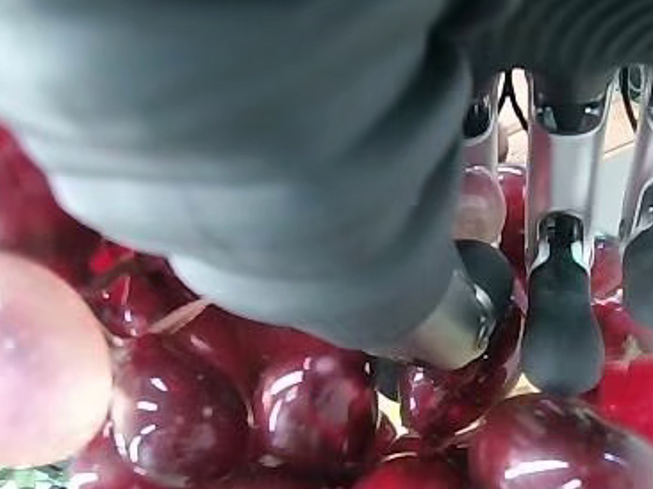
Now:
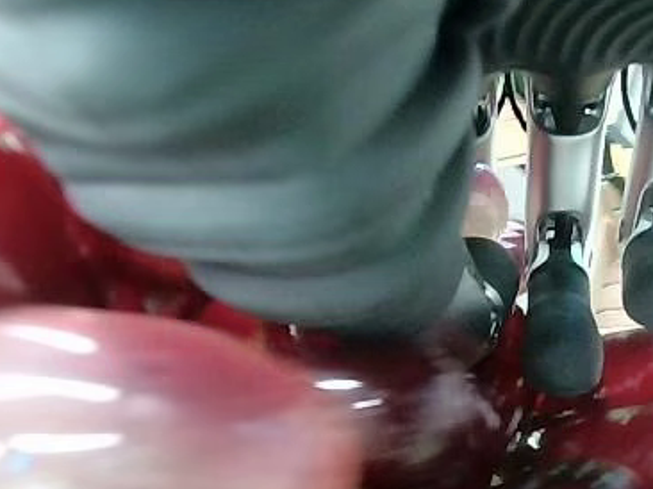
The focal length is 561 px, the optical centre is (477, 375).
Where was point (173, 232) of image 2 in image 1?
on the gripper
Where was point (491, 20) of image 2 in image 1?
on the gripper
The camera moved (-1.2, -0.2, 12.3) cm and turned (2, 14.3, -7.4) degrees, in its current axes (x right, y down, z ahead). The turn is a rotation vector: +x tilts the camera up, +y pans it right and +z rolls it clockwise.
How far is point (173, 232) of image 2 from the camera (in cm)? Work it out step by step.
Same point in image 1: it moves with the camera, so can't triangulate
Depth by eye ≈ 6.0 cm
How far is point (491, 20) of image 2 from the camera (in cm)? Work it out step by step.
Same point in image 1: it moves with the camera, so can't triangulate
Depth by eye ≈ 5.9 cm
